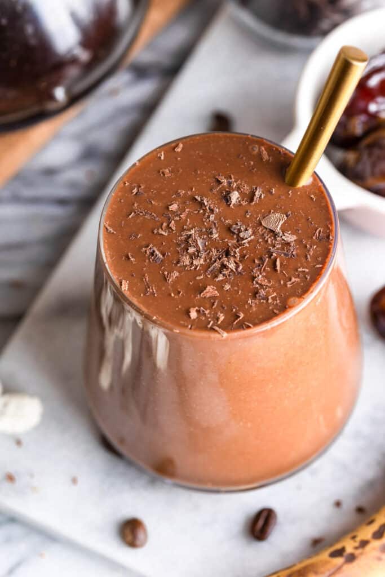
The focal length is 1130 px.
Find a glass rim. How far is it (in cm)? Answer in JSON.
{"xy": [235, 332], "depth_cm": 33.6}
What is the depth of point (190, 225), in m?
0.354
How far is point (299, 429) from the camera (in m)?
0.387
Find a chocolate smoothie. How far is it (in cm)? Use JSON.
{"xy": [218, 315], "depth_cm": 33.9}
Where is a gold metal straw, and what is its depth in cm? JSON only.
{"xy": [327, 113], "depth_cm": 34.0}
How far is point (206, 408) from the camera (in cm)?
36.4
